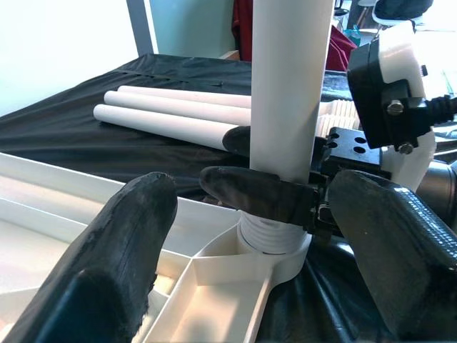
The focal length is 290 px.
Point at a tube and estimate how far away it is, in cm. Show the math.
Position in the image: (203, 132)
Edge pixels: (161, 135), (166, 114)
Size in the image = sqrt((166 - 161)^2 + (135 - 114)^2) = 22 px
Physical size ≈ 2.7 cm
Distance from the camera = focal length * physical size / size in the image = 290 * 2.7 / 22 = 35.6 cm
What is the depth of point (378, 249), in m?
0.07
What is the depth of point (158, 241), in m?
0.08
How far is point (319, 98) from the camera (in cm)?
14.5
